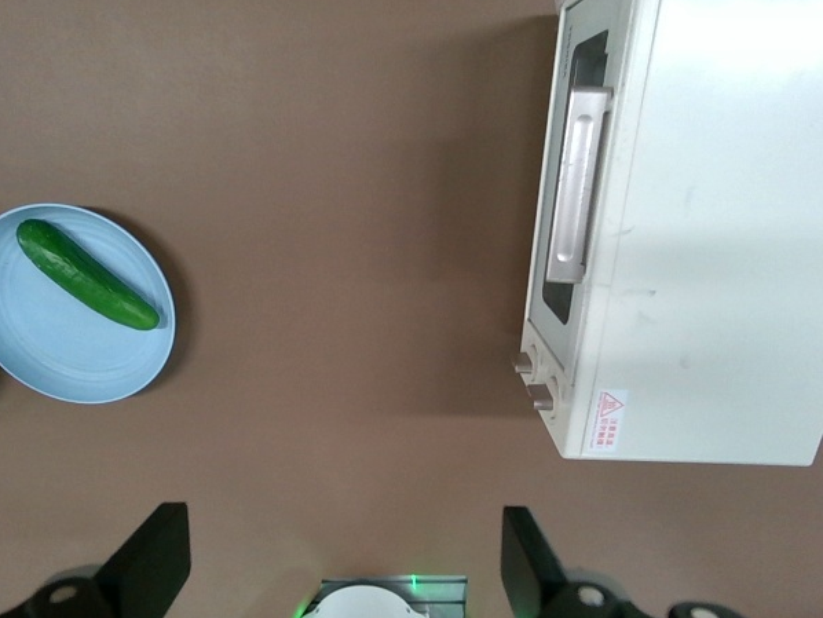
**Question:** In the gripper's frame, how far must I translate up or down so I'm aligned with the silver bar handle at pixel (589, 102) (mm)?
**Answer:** Up by 174 millimeters.

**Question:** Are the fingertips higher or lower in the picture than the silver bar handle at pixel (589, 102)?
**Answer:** Lower.

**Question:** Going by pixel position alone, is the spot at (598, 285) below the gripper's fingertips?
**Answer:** No.

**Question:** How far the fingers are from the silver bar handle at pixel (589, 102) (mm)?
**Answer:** 314 millimeters.

